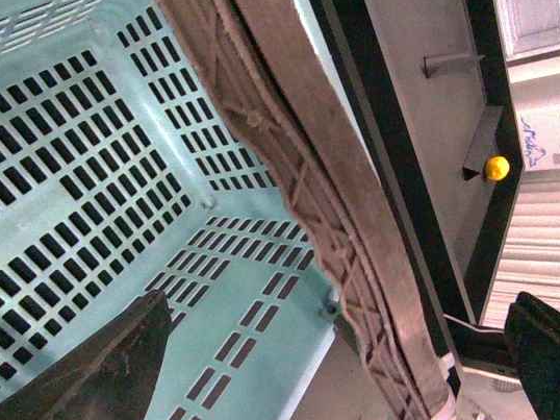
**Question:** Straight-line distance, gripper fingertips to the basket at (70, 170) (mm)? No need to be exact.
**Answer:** ~315 millimetres

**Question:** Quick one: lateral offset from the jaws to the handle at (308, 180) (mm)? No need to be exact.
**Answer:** Left 6 millimetres

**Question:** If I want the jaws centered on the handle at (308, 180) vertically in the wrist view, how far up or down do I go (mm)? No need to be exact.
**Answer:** Up 26 millimetres

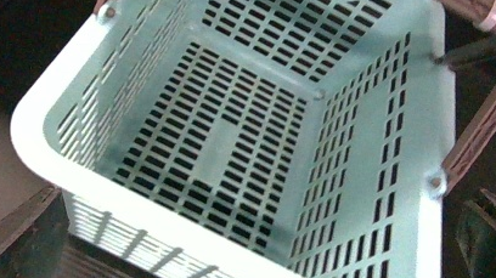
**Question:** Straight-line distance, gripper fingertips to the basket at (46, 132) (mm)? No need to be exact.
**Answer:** ~219 millimetres

